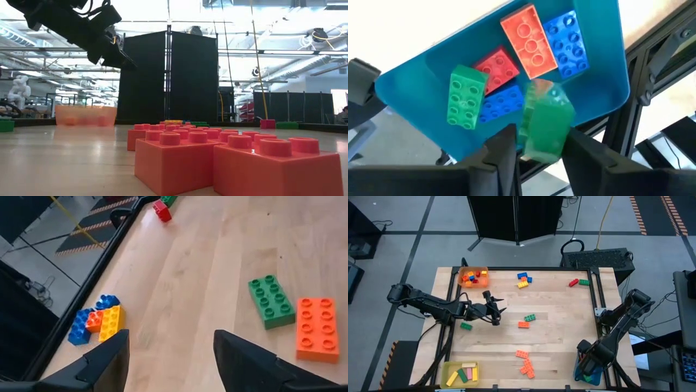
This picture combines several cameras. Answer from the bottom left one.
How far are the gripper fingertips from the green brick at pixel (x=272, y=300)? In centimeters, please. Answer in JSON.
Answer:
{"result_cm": 18.7}
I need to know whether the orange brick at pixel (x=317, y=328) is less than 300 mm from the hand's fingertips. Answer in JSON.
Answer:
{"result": true}
